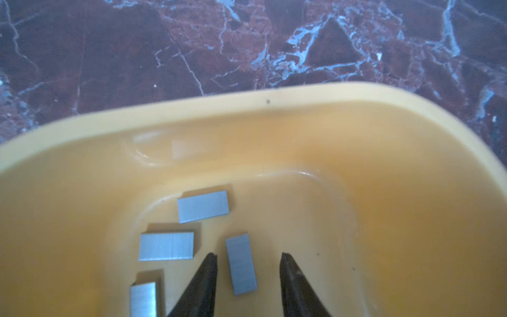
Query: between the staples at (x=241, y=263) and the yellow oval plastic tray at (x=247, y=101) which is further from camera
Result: the staples
